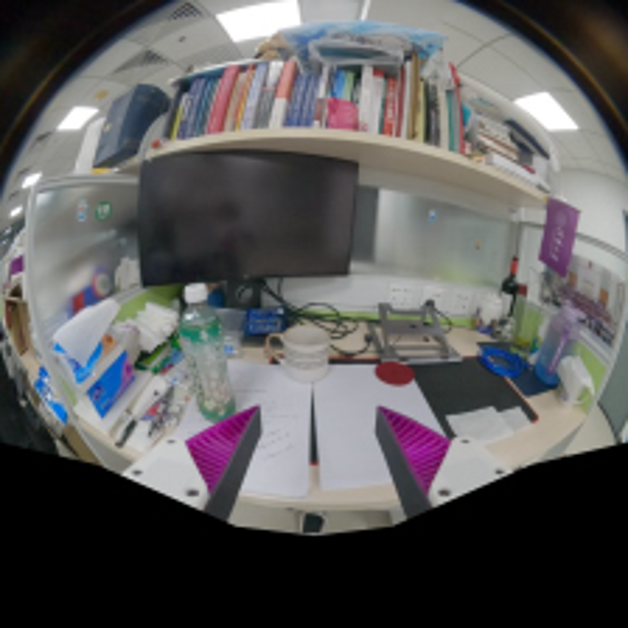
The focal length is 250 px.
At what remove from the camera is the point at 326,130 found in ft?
1.240

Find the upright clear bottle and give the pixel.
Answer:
(206,365)

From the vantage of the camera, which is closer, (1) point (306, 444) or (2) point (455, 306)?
(1) point (306, 444)

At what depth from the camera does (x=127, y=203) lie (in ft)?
1.299

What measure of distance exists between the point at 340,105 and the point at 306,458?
627 millimetres

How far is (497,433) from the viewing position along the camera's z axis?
0.992ft

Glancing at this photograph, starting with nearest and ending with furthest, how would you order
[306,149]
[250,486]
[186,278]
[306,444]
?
[250,486]
[306,444]
[306,149]
[186,278]

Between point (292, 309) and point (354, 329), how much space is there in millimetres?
192

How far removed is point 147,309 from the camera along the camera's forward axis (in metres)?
0.493

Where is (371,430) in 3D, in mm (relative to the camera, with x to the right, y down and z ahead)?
(90, 186, 352)

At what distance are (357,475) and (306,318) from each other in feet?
1.666

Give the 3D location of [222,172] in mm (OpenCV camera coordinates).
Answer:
(-212, -325, 470)

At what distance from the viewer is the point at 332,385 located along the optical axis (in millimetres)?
460

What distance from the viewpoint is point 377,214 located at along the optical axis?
2.182ft

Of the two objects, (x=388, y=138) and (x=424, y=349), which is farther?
(x=424, y=349)

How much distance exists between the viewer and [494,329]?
25.52 inches

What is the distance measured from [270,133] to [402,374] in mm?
568

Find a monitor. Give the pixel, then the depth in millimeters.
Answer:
(248, 211), 529 millimeters

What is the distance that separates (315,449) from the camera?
320 millimetres
